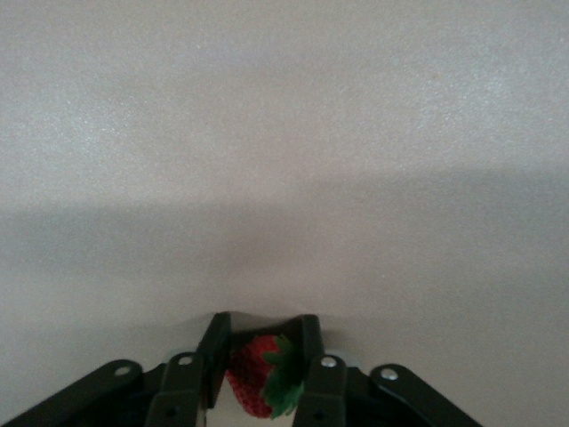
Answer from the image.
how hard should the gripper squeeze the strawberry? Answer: gently, so it doesn't bruise
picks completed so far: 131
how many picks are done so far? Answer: 131 picks
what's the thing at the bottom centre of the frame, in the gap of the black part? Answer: It's a red strawberry with green leaves.
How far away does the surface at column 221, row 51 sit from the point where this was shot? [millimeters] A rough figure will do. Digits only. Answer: 138
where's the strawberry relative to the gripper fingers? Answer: between the two fingers
